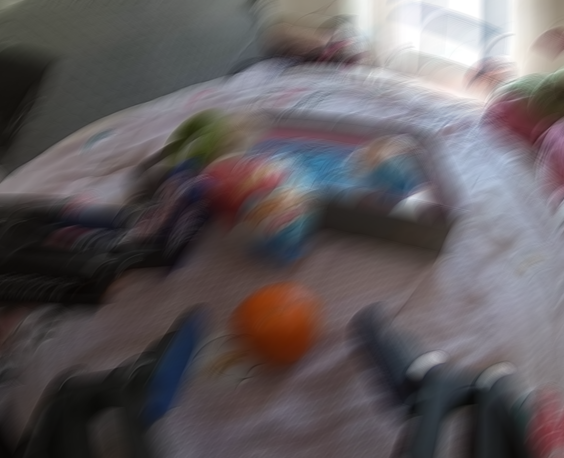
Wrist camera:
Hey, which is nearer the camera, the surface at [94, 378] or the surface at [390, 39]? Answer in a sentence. Between the surface at [94, 378] and the surface at [390, 39], the one that comes first in depth is the surface at [94, 378].
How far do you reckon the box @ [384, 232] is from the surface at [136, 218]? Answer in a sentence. The actual distance between the box @ [384, 232] and the surface at [136, 218] is close to 21.0 cm.
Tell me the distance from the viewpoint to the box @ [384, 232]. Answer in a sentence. The z-distance from the camera to the box @ [384, 232] is 17.3 cm.
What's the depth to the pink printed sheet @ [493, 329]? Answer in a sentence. The depth of the pink printed sheet @ [493, 329] is 10.9 cm.
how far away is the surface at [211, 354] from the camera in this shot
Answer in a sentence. The depth at the surface at [211, 354] is 12.0 cm.
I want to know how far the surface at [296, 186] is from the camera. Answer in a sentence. The surface at [296, 186] sits 14.6 cm from the camera.
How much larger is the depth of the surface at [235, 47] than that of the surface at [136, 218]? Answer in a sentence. The range offset of the surface at [235, 47] beyond the surface at [136, 218] is 96.7 cm.
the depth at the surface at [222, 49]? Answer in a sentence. Measured from the camera, the surface at [222, 49] is 109.0 cm away.
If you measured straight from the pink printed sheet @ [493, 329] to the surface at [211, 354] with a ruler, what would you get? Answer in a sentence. A string stretched from the pink printed sheet @ [493, 329] to the surface at [211, 354] would measure 16.9 cm.
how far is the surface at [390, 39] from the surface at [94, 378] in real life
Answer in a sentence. Going straight from the surface at [94, 378] to the surface at [390, 39] covers 287.5 cm.
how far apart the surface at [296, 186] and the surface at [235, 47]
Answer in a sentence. The straight-line distance between the surface at [296, 186] and the surface at [235, 47] is 147.2 cm.
